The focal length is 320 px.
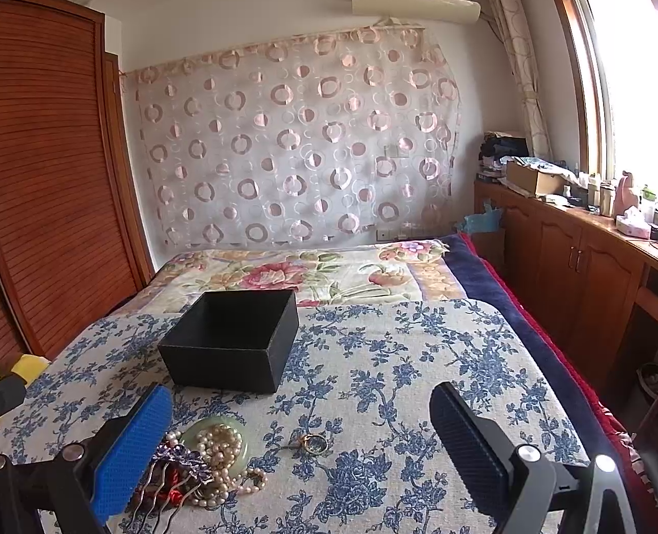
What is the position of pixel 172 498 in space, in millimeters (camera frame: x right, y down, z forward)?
(-115, 172, 168)

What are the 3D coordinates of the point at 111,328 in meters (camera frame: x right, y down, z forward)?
(-0.373, 0.099, 0.443)

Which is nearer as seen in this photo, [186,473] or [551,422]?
[186,473]

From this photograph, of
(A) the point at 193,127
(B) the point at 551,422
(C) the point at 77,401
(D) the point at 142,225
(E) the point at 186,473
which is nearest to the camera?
(E) the point at 186,473

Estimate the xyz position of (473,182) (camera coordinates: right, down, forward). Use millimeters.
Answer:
(1057, -627, 2078)

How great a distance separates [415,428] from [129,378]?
0.34 m

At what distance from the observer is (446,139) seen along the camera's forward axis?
6.433 feet

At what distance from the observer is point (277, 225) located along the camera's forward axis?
86.95 inches

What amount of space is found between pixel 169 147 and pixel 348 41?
1460 mm

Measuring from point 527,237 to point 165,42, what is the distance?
2736mm

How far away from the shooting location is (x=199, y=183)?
6.826 feet

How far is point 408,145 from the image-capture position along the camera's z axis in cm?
199.0

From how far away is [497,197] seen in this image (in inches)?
70.70

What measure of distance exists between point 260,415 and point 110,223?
1.28m

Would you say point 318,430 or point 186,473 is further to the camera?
point 318,430

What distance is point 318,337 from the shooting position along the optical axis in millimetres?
388

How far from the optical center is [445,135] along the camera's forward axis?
76.84 inches

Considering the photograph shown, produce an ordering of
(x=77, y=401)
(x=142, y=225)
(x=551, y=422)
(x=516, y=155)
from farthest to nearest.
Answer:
(x=142, y=225)
(x=516, y=155)
(x=77, y=401)
(x=551, y=422)

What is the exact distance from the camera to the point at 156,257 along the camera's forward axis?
7.437 feet

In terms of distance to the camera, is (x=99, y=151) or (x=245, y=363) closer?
(x=245, y=363)

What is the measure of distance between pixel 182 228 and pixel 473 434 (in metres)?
2.43

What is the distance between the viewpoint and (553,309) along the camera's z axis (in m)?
1.28

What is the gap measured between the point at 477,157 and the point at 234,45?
1.87 meters
